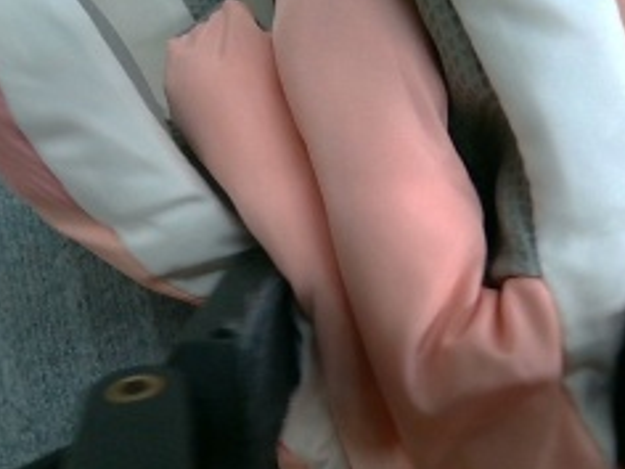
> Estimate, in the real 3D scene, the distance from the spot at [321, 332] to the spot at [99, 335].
Approximately 7.7 cm
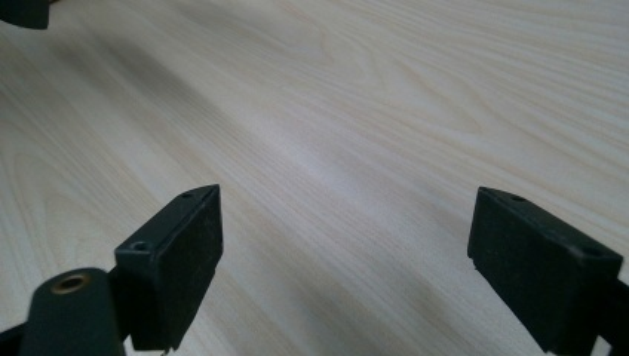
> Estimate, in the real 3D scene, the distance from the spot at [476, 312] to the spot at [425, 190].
Approximately 5.3 cm
